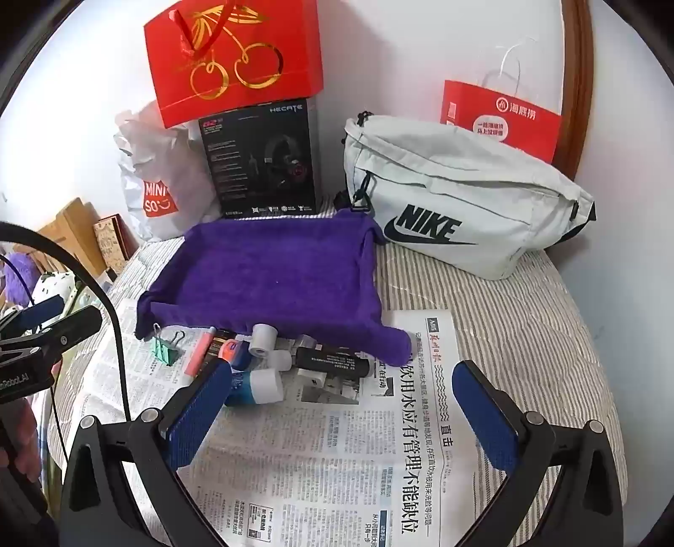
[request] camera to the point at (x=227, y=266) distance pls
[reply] Approximately 39.6 cm.
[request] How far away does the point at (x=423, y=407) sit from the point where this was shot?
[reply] Depth: 23.5 cm.
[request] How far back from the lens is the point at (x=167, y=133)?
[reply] It's 33.0 cm away.
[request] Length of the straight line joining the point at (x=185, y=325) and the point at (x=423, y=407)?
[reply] My estimate is 32.1 cm.
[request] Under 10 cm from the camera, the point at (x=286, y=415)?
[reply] nope
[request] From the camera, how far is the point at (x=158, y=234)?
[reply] It's 45.5 cm away.
